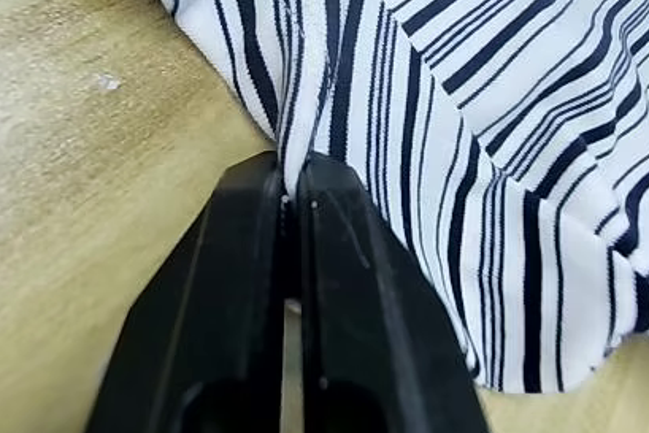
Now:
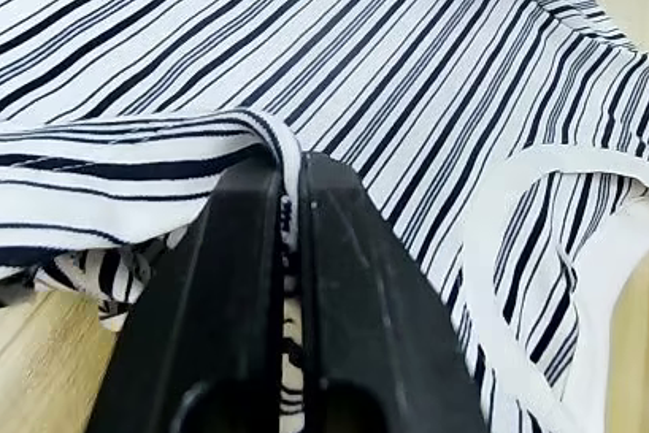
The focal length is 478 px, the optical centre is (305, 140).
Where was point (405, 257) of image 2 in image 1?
on the gripper
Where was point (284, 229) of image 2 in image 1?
on the gripper
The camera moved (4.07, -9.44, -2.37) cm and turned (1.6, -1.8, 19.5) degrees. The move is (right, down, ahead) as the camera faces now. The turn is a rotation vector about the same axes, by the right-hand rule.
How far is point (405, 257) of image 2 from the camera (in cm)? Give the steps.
Same point in image 1: it moves with the camera, so can't triangulate
Depth ≈ 6.6 cm
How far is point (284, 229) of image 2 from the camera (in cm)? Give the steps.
Same point in image 1: it moves with the camera, so can't triangulate
Depth ≈ 7.8 cm
